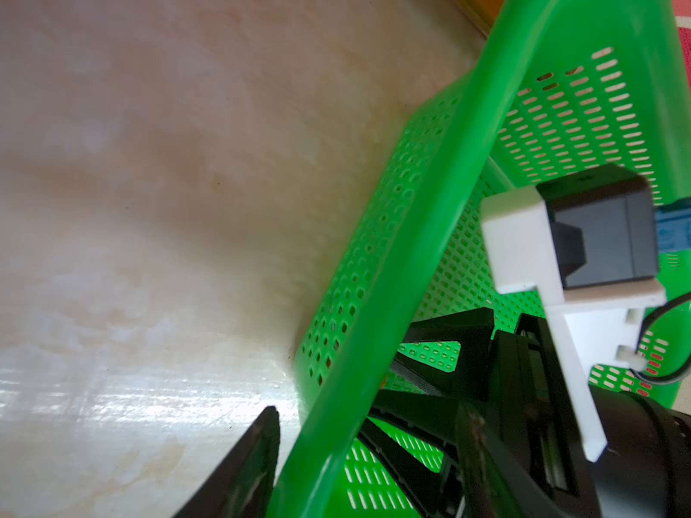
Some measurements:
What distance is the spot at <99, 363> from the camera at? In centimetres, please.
13.4 centimetres, roughly.
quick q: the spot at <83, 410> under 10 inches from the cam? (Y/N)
Y.
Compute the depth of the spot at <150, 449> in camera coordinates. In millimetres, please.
Looks like 151 millimetres.
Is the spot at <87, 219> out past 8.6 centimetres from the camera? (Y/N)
Y.
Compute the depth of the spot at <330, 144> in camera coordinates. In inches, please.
Estimated at 6.2 inches.
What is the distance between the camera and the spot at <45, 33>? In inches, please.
Looks like 4.2 inches.
